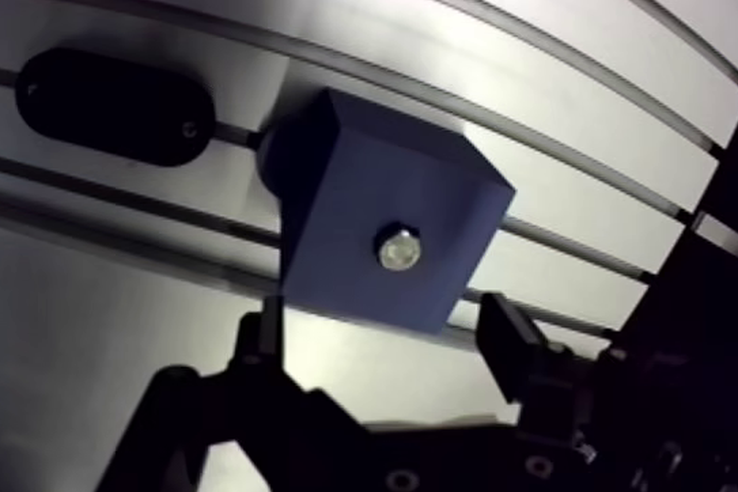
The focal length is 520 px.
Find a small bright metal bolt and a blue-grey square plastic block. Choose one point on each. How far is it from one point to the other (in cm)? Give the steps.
Small bright metal bolt: at (398, 239), depth ~ 19.8 cm
Blue-grey square plastic block: at (373, 174), depth ~ 18.9 cm
Gap across the image ~ 2.6 cm
Depth gap = 19.8 - 18.9 = 0.9 cm
Total distance = sqrt(gap across the image**2 + depth gap**2) = sqrt(2.6**2 + 0.9**2) = 2.8 cm
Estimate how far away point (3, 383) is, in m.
0.32
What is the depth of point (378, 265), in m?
0.21
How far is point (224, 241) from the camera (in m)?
0.28
